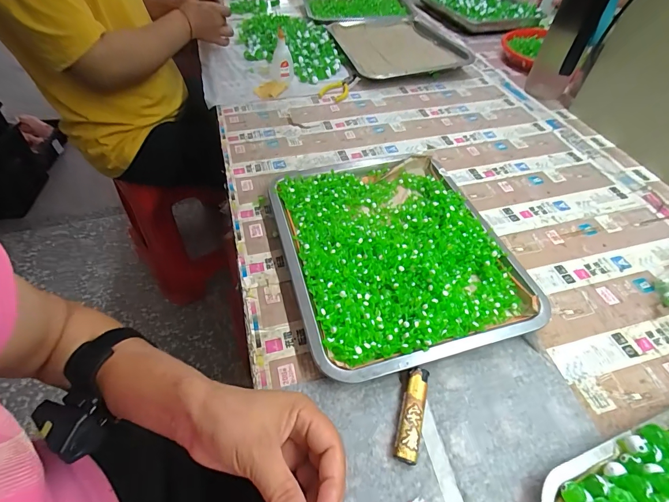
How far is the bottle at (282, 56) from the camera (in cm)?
79.0
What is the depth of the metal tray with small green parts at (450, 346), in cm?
44.4
